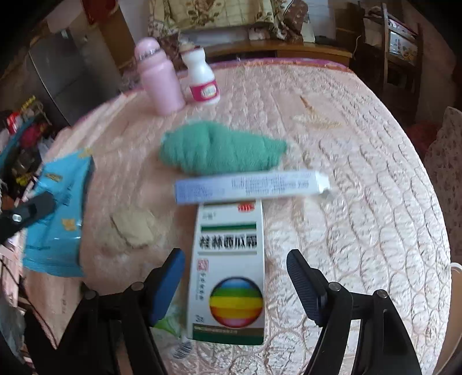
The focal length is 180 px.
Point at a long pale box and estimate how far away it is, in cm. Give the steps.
Position in the image: (248, 186)
Opposite edges: (251, 172), (253, 200)
Apparent size = sqrt((253 - 251)^2 + (200 - 172)^2) = 28 px
Actual size: about 2.3 cm
Depth = focal length * actual size / apparent size = 180 * 2.3 / 28 = 14.8 cm
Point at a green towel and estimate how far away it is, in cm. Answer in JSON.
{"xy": [219, 150], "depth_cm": 15.3}
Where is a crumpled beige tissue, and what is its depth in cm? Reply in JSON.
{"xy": [133, 228], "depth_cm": 13.4}
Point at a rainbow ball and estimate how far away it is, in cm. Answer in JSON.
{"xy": [236, 302], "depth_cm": 9.6}
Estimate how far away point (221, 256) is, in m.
0.113
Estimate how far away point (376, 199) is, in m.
0.137
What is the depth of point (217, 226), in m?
0.126
